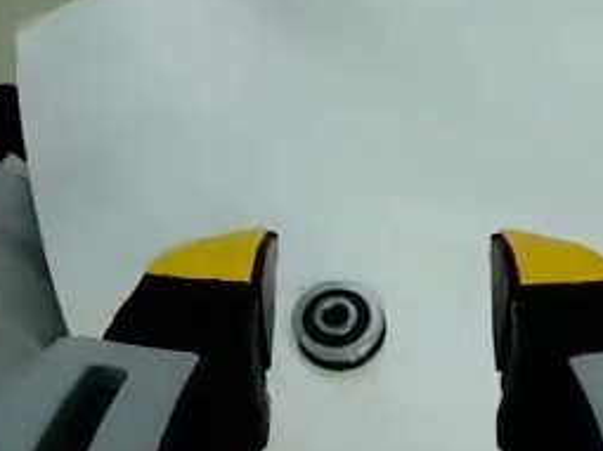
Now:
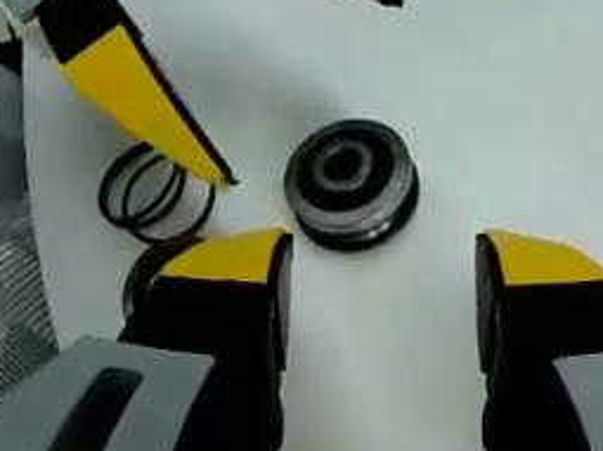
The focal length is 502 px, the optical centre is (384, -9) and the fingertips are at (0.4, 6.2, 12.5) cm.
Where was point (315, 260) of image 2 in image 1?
[312, 375]
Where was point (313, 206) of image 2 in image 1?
[312, 339]
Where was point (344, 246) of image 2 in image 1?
[333, 365]
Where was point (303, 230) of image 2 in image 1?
[303, 351]
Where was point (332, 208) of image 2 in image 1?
[327, 344]
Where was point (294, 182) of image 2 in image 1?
[299, 320]
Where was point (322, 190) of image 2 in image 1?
[321, 331]
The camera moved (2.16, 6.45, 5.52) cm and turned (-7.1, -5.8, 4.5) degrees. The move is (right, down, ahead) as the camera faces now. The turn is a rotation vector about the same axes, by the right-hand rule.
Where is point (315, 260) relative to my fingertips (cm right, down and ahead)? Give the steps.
In image 1: (312, 375)
Lens distortion: noticeable, but triangulation still works here
Without the rotation = (312, 375) rotated by (7.1, 5.8, -4.5) degrees = (392, 285)
Disparity in x = 392 - 315 = 77 px
Pixels from centre = 392 - 384 = 8 px
Depth = (focal length * move right - pixels from centre * move ahead) / disparity = (502 * 2.16 - 8 * 5.52) / 77 = (1084.32 - 44.16) / 77 = 1040.16 / 77 = 13.5 cm
Right of the camera: about -2.1 cm
Down from the camera: about 8.2 cm
Offset = (right, down, depth) - fingertips = (-2.1, 8.2, 13.5) - (0.4, 6.2, 12.5) = (-2.5, 2.0, 1.0) cm
Would the fingertips close on that exact spot? no
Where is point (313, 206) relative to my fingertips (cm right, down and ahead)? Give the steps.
In image 1: (312, 339)
Lens distortion: noticeable, but triangulation still works here
Without the rotation = (312, 339) rotated by (7.1, 5.8, -4.5) degrees = (390, 254)
Disparity in x = 390 - 313 = 77 px
Pixels from centre = 390 - 384 = 6 px
Depth = (focal length * move right - pixels from centre * move ahead) / disparity = (502 * 2.16 - 6 * 5.52) / 77 = (1084.32 - 33.12) / 77 = 1051.2 / 77 = 13.7 cm
Right of the camera: about -2.1 cm
Down from the camera: about 6.3 cm
Offset = (right, down, depth) - fingertips = (-2.1, 6.3, 13.7) - (0.4, 6.2, 12.5) = (-2.5, 0.1, 1.2) cm
Would the fingertips close on that exact spot? maybe
